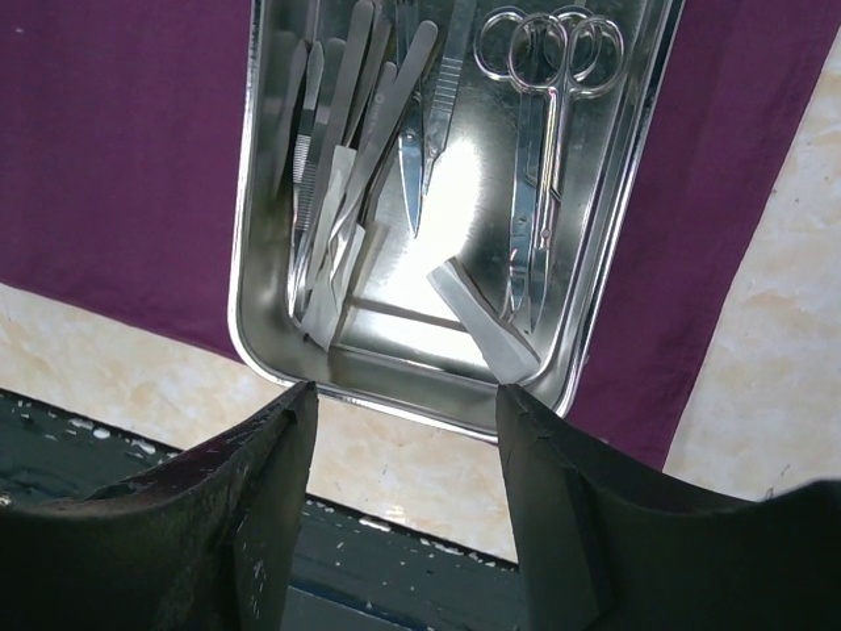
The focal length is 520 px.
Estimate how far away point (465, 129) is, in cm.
23.8
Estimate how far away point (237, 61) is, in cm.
25.4
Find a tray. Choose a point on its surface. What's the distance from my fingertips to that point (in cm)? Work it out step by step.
Where the fingertips would meet: at (407, 390), depth ≈ 14.9 cm
Tray: at (245, 263), depth ≈ 23.8 cm
Ahead = object depth − fingertip depth = 23.8 − 14.9 = 8.9 cm
Right of the fingertips ≈ -7.7 cm
Down from the fingertips ≈ -4.6 cm
Distance = √(ahead² + right² + down²) = √(8.9² + (-7.7)² + (-4.6)²) = 12.6 cm
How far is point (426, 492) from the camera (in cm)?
29.2
